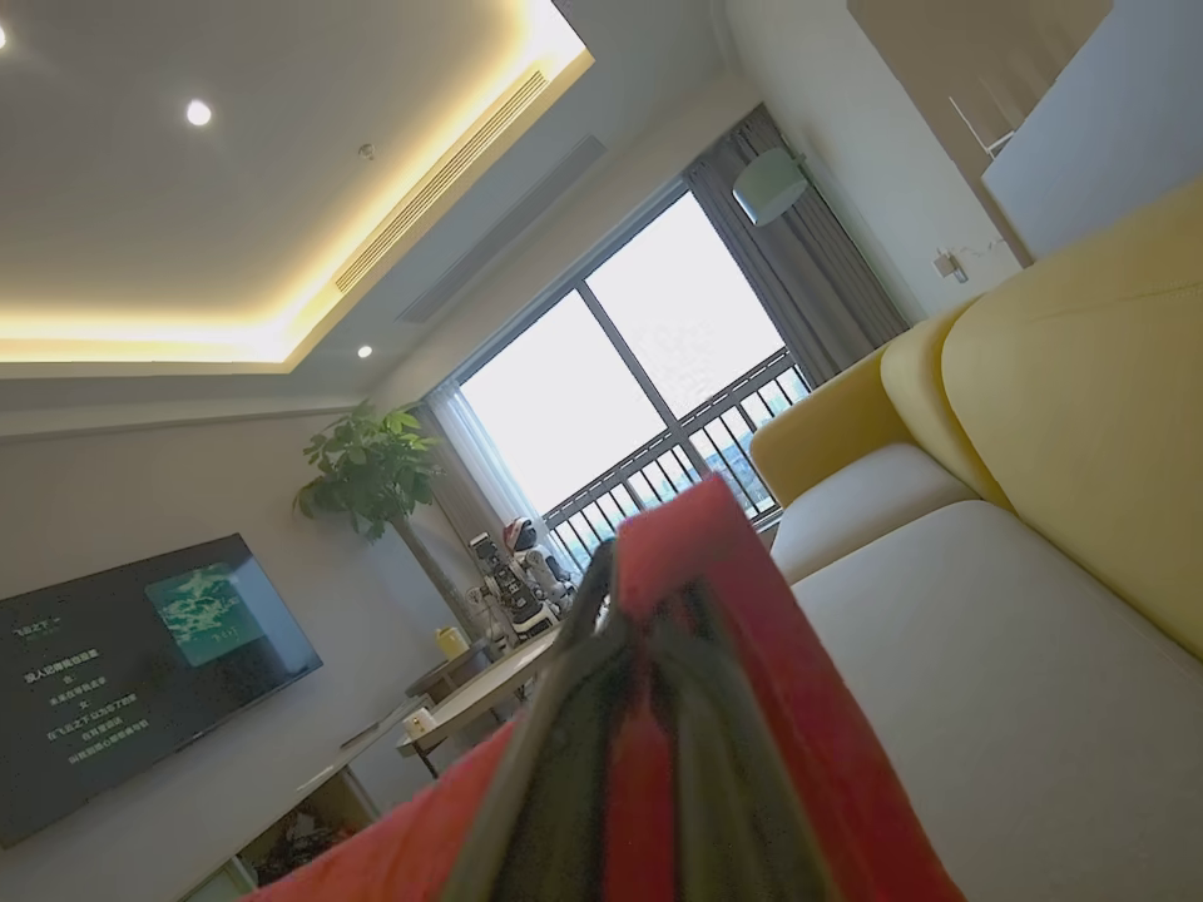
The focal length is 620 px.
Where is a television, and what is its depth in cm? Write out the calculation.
Position in the image: (100, 682)
Edge pixels: (60, 583), (163, 760)
Apparent span = sqrt((163 - 60)**2 + (760 - 583)**2) = 205 px
True span ~ 72.4 cm
Depth = focal length * true span / apparent span = 620 * 72.4 / 205 = 219.0 cm
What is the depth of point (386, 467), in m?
3.402
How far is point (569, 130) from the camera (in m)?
2.990
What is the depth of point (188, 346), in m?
3.015
